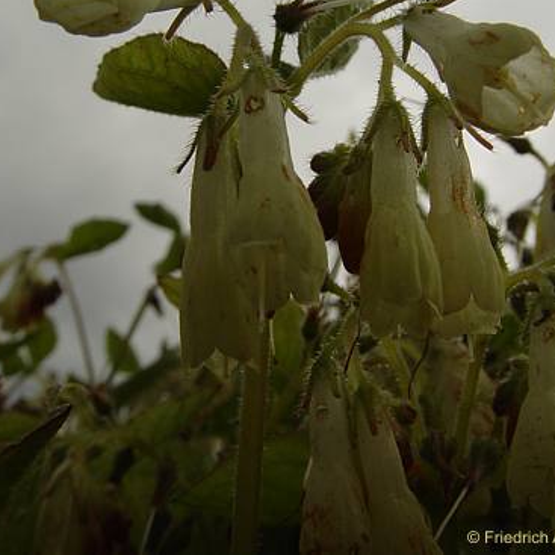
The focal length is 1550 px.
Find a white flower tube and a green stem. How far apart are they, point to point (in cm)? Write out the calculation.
White flower tube: pixel (210, 266), depth ~ 9.5 cm
Green stem: pixel (77, 319), depth ~ 19.8 cm
Gap in the image plane ~ 2.3 cm
Depth gap = 19.8 - 9.5 = 10.3 cm
Total distance = sqrt(gap in the image plane**2 + depth gap**2) = sqrt(2.3**2 + 10.3**2) = 10.6 cm
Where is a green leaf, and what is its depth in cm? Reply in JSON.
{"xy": [161, 76], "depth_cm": 11.0}
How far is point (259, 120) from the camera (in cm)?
9.7
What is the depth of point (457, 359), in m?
0.126
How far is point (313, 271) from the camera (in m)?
0.091
